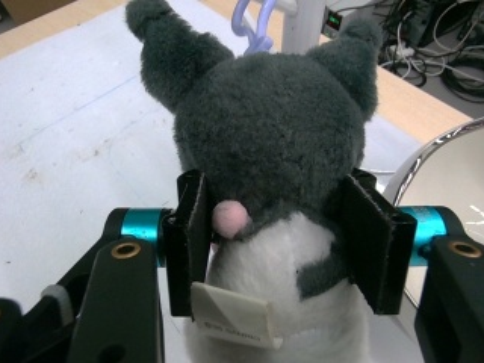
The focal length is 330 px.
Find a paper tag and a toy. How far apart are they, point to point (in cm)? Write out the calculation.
Paper tag: at (233, 315), depth ≈ 7.0 cm
Toy: at (273, 111), depth ≈ 7.5 cm
Gap in the image plane ≈ 4.6 cm
Depth gap = 7.5 − 7.0 = 0.5 cm
Straight-line distance = √(gap in the image plane² + depth gap²) = √(4.6² + 0.5²) = 4.6 cm
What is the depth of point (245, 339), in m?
0.071
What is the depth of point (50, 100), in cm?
32.4
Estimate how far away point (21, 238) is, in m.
0.243
